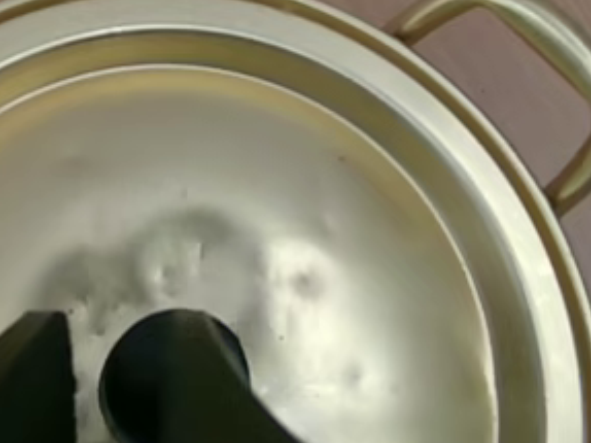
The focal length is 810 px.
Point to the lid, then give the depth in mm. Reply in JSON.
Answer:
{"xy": [353, 248], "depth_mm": 170}

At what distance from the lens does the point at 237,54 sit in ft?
0.555

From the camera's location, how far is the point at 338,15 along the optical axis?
6.77 inches

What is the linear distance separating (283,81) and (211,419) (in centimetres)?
10.0

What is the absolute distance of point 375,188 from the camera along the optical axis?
0.571ft

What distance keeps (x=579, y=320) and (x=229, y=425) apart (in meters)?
0.107

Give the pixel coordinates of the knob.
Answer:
(136, 384)

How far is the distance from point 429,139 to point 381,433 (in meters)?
0.061

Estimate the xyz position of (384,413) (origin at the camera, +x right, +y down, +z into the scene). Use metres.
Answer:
(0.017, 0.037, 0.164)

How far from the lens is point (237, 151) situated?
0.552ft

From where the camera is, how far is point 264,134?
17.1 centimetres

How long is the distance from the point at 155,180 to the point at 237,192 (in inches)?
0.68

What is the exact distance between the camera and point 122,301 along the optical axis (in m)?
0.155

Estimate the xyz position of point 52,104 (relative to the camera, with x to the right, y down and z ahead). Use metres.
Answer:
(-0.051, -0.025, 0.162)

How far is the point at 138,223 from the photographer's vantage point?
6.28 inches

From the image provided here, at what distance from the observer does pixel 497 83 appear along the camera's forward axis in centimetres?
26.2
